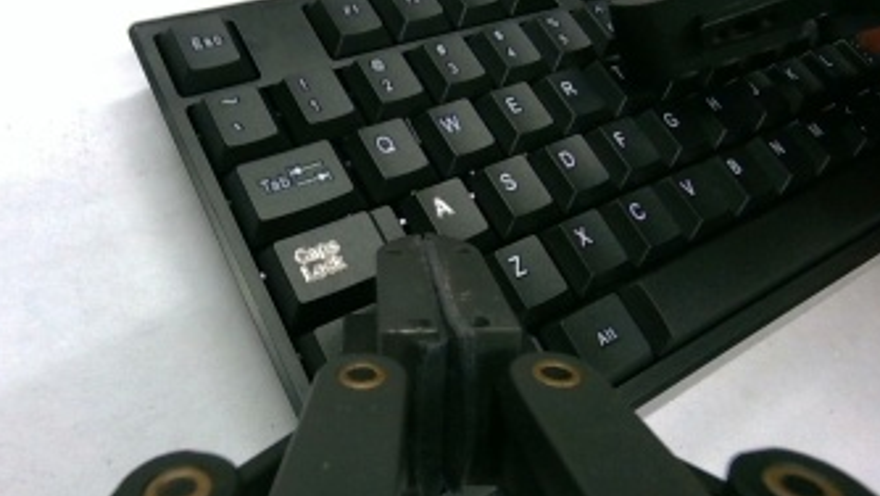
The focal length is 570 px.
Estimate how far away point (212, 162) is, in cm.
12.2
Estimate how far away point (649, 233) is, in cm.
13.1
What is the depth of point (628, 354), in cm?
11.7
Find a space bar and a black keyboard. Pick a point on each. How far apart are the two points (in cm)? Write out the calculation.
Space bar: pixel (739, 265), depth ≈ 13.5 cm
Black keyboard: pixel (412, 104), depth ≈ 13.5 cm
Gap across the image ≈ 8.7 cm
Depth gap = 13.5 - 13.5 = 0.0 cm
Straight-line distance = sqrt(gap across the image^2 + depth gap^2) = sqrt(8.7^2 + 0.0^2) = 8.7 cm
